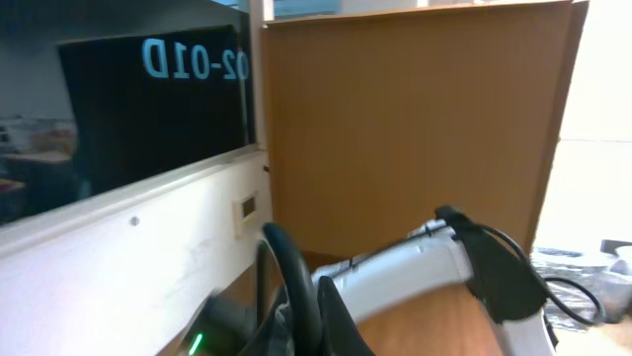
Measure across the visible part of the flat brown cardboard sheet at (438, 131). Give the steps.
Actual size ≈ 83.5 cm
Opposite edges: (270, 143), (559, 124)
Size in the image = √((559 - 270)² + (143 - 124)²) = 290 px
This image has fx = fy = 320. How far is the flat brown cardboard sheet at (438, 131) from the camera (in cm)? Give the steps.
Depth = focal length · actual size / size in the image = 320 · 83.5 / 290 = 92.1 cm
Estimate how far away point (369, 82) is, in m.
0.937
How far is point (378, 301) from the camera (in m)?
0.335
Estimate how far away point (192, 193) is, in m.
0.796
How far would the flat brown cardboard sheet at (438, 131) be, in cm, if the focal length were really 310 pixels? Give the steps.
Depth = focal length · actual size / size in the image = 310 · 83.5 / 290 = 89.3 cm
